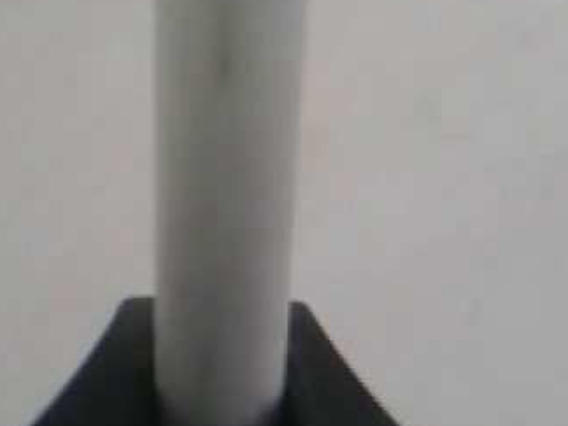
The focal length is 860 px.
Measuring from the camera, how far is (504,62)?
22.8 centimetres

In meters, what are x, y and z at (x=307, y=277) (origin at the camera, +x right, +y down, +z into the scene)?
(0.006, 0.017, 0.229)

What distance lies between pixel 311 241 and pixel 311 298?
0.02 m

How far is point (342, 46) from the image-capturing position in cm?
21.6

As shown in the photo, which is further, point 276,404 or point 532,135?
point 532,135

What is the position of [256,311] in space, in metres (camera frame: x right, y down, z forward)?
(-0.003, 0.009, 0.083)

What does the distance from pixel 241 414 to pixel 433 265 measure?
0.16 metres

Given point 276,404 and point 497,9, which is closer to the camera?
point 276,404

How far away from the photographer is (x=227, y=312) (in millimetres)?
82

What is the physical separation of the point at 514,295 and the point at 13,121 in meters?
0.14

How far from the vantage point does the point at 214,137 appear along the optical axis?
0.07m

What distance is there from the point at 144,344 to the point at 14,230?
0.12m

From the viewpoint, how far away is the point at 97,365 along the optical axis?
0.314 feet

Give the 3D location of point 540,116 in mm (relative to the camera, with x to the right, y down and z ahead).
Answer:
(68, -26, 235)

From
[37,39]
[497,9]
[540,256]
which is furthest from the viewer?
[540,256]

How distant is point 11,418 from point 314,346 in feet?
0.46

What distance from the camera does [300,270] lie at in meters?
0.23

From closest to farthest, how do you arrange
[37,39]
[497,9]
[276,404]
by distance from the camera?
[276,404], [37,39], [497,9]

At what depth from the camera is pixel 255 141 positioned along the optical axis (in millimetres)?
75

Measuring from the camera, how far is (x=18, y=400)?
0.22 m

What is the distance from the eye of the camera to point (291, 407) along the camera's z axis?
0.09m

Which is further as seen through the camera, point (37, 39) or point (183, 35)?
point (37, 39)

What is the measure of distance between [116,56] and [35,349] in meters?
0.07
